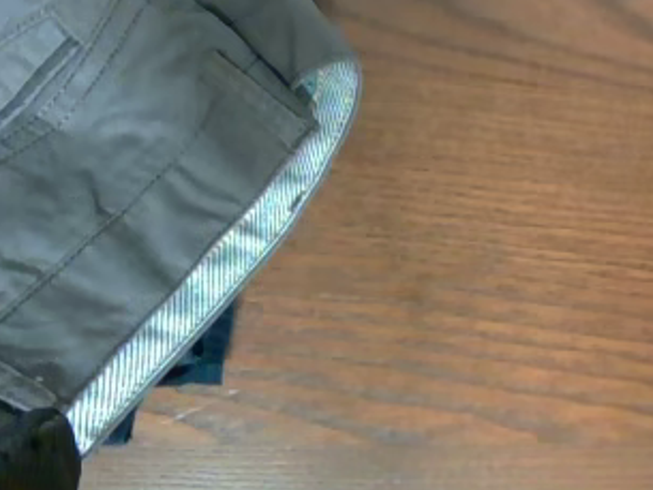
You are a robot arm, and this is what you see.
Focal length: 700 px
Please identify which of the spot at (x=585, y=118) and the spot at (x=168, y=283) is nearest the camera. Answer in a sentence.
The spot at (x=168, y=283) is closer.

Quick one: depth of the spot at (x=457, y=217) in centimeters? Answer in a sentence.
Its depth is about 36.5 centimetres.

As seen in the photo, which lies farther from the camera: the spot at (x=18, y=39) or the spot at (x=461, y=65)? Answer in a sentence.
The spot at (x=461, y=65) is farther.

